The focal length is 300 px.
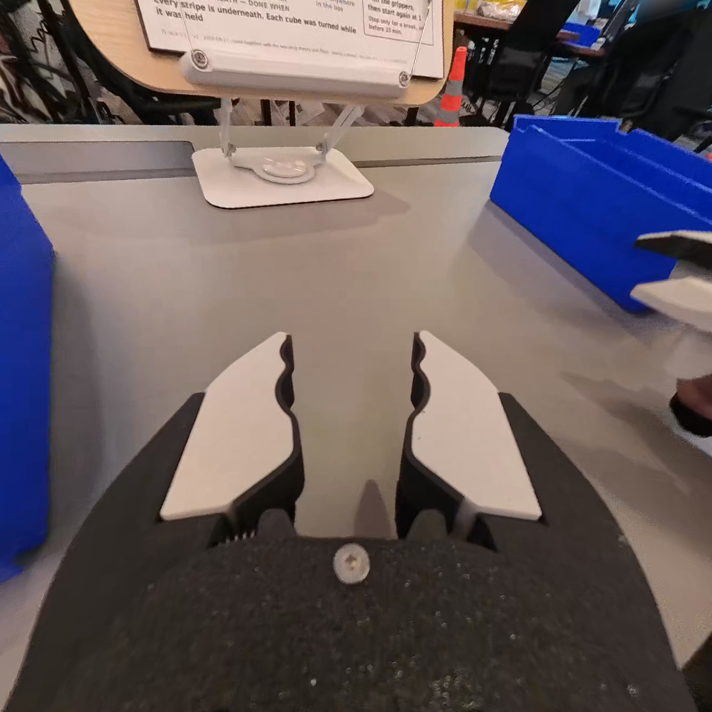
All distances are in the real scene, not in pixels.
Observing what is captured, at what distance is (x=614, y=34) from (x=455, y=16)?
1.262 metres

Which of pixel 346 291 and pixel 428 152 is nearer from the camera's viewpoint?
pixel 346 291

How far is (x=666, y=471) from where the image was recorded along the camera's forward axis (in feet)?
0.722

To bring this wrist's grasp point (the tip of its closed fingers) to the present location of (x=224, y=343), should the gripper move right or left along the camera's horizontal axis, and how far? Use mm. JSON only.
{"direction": "left", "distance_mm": 104}

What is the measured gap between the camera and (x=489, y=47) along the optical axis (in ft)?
7.363

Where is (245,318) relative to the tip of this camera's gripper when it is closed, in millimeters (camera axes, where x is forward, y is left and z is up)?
(114, 94, 23)

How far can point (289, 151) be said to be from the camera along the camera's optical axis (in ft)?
1.523

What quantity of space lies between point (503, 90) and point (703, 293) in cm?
319.3

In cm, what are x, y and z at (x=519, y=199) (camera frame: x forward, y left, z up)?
(42.0, -23.0, 22.0)

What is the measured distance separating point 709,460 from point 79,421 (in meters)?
0.450

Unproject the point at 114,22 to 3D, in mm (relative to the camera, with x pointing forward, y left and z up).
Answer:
(222, 180, 248)

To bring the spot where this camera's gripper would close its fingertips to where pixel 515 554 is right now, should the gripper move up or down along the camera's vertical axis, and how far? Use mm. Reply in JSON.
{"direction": "down", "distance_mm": 45}

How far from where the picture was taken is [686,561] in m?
0.184

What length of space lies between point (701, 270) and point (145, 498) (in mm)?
316

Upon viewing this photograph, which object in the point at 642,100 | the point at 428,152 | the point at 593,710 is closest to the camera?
the point at 593,710

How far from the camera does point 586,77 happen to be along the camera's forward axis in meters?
2.735

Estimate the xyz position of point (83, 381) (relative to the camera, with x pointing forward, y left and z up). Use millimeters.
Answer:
(204, 186, -18)

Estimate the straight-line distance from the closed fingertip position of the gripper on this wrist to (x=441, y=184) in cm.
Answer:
44.8

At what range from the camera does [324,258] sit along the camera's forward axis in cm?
32.2

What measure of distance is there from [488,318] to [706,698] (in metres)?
0.260

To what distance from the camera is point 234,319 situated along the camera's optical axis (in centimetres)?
25.5

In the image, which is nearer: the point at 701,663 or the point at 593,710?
the point at 593,710

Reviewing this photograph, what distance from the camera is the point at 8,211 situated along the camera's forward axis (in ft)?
0.675

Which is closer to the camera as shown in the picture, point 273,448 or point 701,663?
point 273,448

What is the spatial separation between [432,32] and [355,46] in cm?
9.5

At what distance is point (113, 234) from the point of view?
30.1 cm

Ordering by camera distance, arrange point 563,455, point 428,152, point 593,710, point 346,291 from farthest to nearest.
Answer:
point 428,152 > point 346,291 > point 563,455 > point 593,710
